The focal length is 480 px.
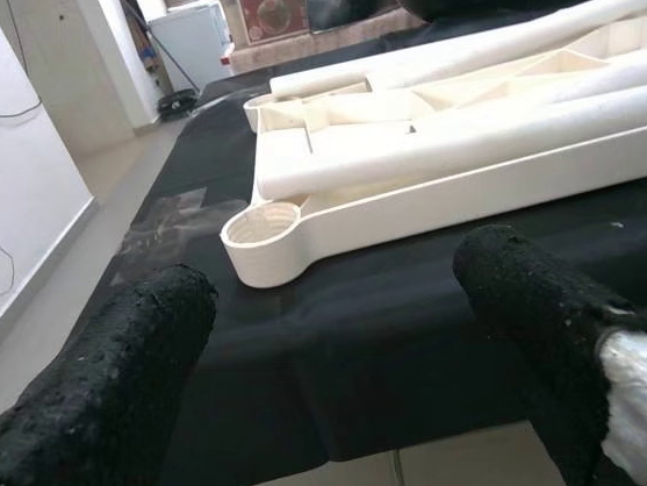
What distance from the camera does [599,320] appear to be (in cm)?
6.7

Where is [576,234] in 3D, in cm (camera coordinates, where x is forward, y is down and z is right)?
(26.5, -0.5, 14.2)

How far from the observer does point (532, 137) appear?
0.29 metres

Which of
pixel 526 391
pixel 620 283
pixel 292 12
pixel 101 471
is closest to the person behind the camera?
pixel 101 471

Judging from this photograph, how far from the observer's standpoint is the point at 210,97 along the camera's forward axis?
0.85 metres

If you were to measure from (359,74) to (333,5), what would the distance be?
816 mm

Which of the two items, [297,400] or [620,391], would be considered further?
[297,400]

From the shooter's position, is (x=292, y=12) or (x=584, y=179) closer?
(x=584, y=179)

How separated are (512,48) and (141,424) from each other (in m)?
0.56

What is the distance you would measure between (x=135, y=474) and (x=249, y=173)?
43.2 centimetres

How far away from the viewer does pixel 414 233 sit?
0.30 meters

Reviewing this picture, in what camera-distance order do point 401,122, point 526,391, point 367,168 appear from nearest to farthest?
point 526,391
point 367,168
point 401,122

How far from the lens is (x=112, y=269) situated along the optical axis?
382 millimetres

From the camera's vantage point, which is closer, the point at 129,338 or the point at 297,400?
the point at 129,338

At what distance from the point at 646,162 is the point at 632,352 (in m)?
0.27

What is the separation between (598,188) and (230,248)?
0.23 m

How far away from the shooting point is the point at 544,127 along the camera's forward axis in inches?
11.30

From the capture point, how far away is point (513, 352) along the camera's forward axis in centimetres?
8.8

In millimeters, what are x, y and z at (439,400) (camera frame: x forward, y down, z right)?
(266, 89, 65)

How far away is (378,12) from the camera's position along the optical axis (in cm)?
129.2

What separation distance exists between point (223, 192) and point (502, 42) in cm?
34.7

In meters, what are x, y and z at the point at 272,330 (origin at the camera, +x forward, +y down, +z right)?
(0.265, 0.050, -0.029)

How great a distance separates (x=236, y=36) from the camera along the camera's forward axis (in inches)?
51.05
